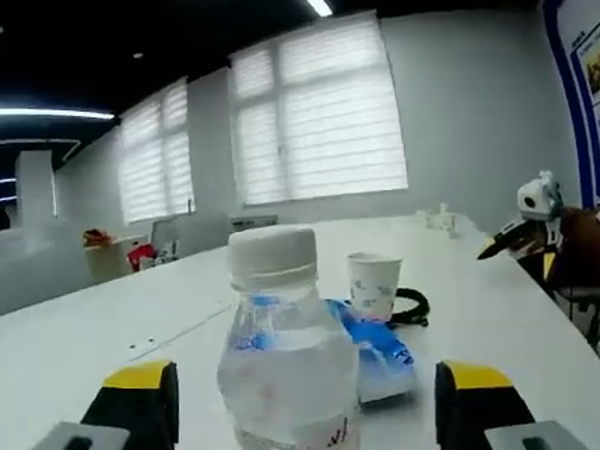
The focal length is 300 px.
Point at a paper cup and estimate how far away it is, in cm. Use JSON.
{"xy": [372, 273], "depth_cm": 35.3}
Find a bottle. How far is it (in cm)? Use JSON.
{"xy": [288, 364], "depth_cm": 8.9}
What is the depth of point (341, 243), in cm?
109.2
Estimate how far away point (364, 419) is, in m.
0.21
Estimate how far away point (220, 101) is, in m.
2.98
